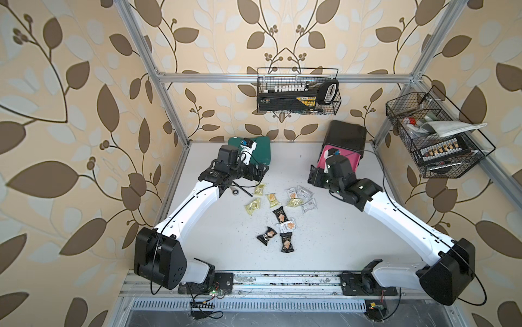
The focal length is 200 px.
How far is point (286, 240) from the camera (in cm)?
83.7
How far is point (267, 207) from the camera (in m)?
0.956
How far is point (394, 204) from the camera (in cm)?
50.0
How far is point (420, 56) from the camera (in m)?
0.866
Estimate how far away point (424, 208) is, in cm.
89.2
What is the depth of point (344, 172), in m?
0.579
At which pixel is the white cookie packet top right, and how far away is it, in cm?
(302, 193), 98.2 cm
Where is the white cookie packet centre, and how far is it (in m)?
(287, 226), 0.882 m
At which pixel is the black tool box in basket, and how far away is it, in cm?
(281, 98), 83.4 cm
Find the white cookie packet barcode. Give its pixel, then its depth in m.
(311, 204), 0.950 m
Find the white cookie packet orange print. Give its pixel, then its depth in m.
(292, 191), 0.993 m
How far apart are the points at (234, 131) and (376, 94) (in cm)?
79.2
